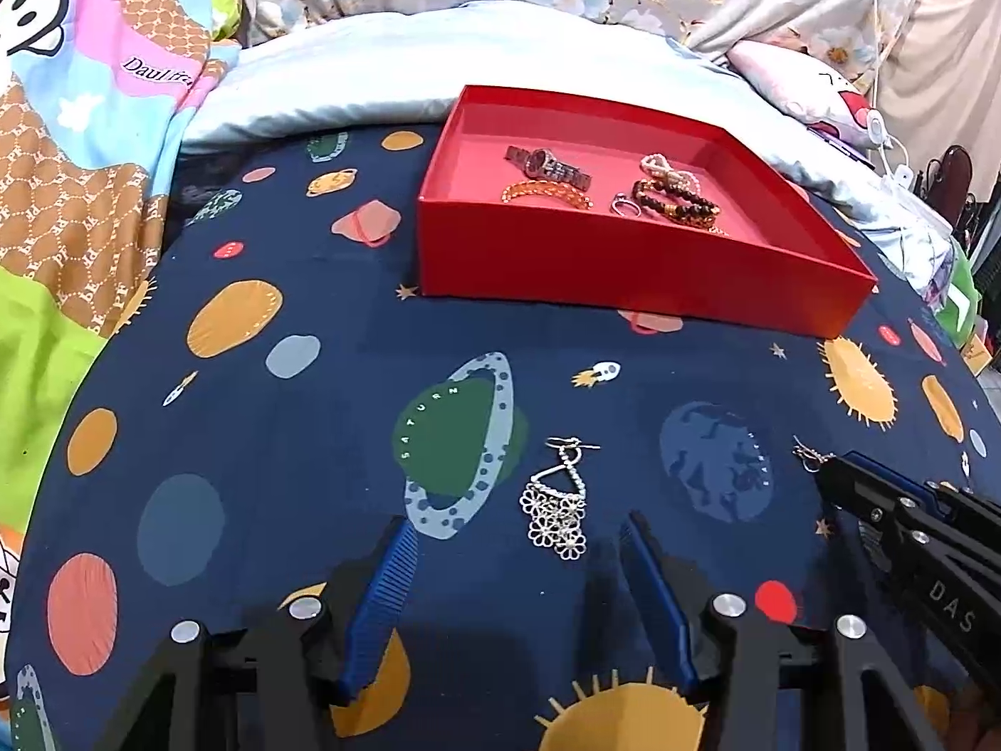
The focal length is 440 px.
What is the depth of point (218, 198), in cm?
25.1
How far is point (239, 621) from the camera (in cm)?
10.2
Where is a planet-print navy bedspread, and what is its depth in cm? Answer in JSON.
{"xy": [280, 398], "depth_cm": 15.2}
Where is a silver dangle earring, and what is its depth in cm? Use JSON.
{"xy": [557, 514], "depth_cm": 13.9}
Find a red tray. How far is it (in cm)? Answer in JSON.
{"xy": [786, 272], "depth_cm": 17.6}
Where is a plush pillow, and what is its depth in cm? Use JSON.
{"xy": [802, 86], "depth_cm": 63.4}
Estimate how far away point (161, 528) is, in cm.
11.3
